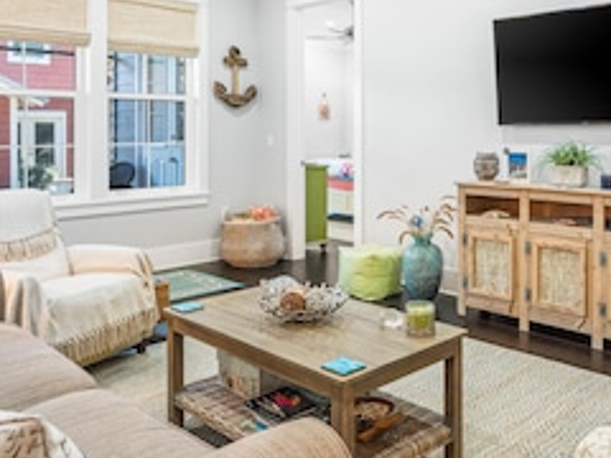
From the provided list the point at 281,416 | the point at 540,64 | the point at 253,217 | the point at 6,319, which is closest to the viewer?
the point at 281,416

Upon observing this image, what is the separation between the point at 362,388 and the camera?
221cm

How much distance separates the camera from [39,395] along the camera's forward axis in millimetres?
2208

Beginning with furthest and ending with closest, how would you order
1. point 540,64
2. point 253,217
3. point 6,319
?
1. point 253,217
2. point 540,64
3. point 6,319

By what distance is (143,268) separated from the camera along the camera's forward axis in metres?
3.91

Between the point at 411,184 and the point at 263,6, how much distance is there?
2.50m

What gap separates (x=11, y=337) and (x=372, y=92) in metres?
3.57

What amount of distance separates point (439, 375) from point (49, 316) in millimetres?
1886

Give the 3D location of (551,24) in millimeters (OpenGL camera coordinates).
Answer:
(1578, 1314, -4061)

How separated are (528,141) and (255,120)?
2.98 m

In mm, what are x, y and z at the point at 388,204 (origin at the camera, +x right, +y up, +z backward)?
(696, 225, -5505)

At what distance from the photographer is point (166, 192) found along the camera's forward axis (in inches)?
241

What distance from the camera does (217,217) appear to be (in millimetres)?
6479

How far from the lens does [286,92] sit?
6.36 metres

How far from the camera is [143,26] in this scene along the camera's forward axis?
5.77 meters

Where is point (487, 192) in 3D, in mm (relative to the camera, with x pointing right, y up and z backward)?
(1184, 254, -4273)

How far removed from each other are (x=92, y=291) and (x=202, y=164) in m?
2.89

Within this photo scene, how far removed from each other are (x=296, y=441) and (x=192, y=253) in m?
5.02

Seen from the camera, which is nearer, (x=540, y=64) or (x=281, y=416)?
(x=281, y=416)

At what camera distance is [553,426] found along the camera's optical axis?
2894 mm

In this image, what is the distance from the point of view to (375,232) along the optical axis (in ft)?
18.5
